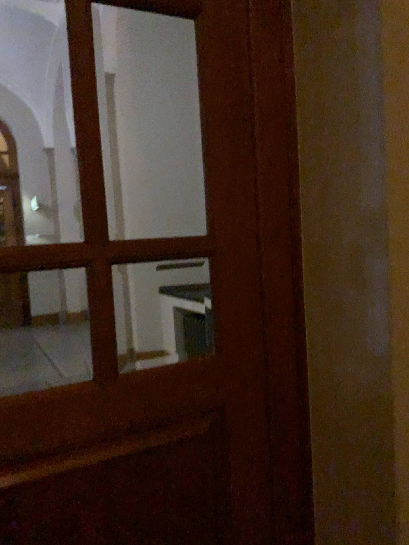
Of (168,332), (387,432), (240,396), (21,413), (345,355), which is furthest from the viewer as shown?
(168,332)

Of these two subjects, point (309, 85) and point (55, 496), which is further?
point (309, 85)

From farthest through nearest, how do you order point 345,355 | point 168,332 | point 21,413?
point 168,332 > point 345,355 > point 21,413

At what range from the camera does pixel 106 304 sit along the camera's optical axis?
4.08 ft

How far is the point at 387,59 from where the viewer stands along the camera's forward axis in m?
1.14

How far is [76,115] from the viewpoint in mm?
1191

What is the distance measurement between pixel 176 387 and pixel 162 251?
0.41m

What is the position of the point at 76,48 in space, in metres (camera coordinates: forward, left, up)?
(1.21, 0.34, 0.58)

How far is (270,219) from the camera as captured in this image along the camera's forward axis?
1.44 metres

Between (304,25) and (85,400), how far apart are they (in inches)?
49.4

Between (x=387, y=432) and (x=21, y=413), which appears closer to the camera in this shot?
(x=21, y=413)

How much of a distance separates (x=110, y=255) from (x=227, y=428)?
0.66 meters

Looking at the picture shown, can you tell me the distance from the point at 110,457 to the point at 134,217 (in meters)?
3.89

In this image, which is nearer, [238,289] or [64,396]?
[64,396]

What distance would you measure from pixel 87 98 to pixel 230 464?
115 centimetres

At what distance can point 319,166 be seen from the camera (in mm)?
1364

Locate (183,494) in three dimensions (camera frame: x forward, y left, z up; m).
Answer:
(1.35, 0.06, -0.68)

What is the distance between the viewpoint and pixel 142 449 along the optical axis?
1.29 metres

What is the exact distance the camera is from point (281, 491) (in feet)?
4.86

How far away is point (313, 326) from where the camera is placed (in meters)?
1.45

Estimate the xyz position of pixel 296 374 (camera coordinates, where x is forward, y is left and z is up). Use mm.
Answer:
(1494, -305, -357)

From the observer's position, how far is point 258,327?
1436 millimetres

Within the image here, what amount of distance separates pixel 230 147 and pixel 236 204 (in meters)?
0.18
